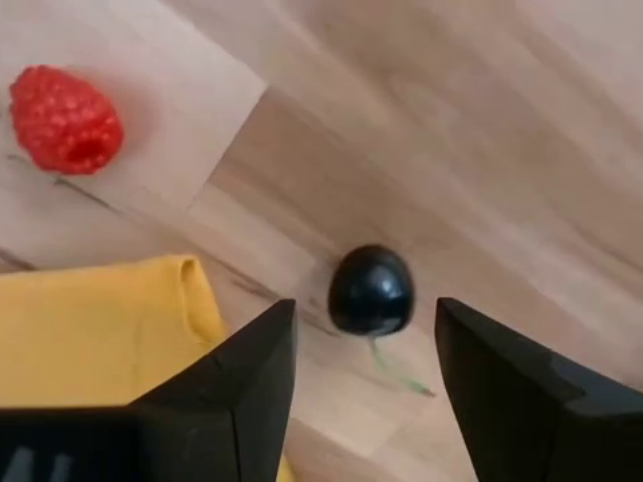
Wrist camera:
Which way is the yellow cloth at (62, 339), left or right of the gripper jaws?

left

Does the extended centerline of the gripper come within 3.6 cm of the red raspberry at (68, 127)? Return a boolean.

False

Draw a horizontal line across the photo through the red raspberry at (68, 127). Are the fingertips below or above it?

Below

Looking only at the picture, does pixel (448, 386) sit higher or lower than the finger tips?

Lower

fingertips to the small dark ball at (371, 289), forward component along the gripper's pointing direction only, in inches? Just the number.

0.5

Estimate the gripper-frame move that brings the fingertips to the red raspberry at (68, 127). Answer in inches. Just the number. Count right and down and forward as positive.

-2.8, -1.8, 0.2

